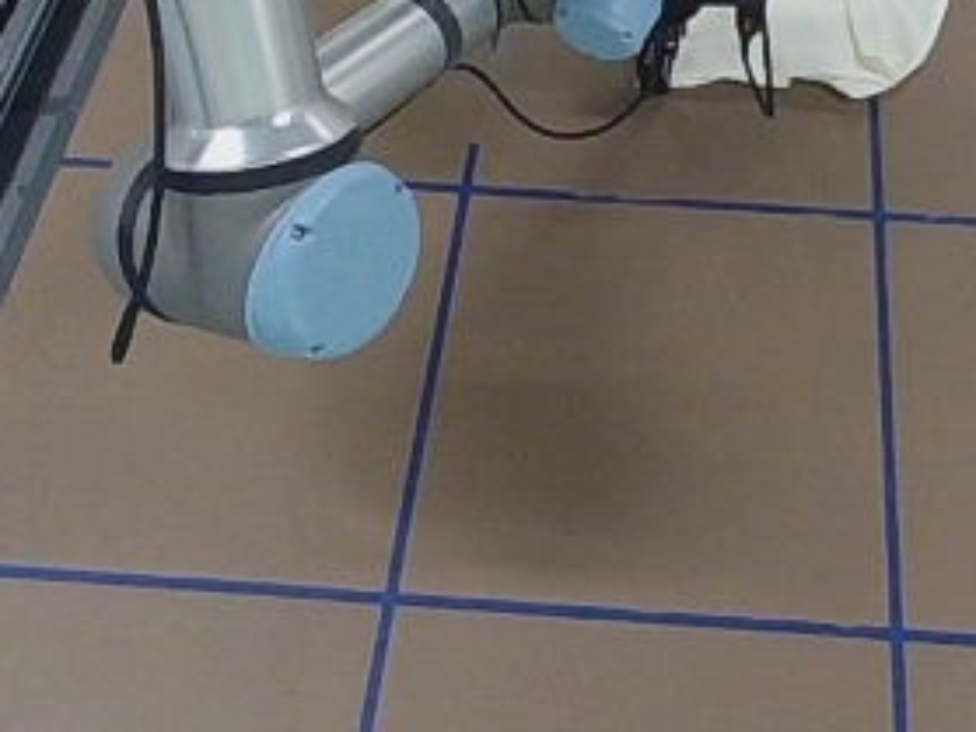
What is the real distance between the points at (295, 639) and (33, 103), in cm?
174.1
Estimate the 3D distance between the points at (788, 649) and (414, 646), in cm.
28.9
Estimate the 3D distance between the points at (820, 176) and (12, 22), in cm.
172.3
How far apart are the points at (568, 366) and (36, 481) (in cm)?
45.1
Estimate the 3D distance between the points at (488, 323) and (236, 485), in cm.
25.3
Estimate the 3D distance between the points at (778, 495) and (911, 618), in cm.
14.1
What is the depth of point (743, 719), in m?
0.97
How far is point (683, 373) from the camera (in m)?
1.13
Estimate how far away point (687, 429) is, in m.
1.10
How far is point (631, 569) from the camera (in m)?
1.03
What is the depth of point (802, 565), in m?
1.03
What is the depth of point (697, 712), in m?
0.97
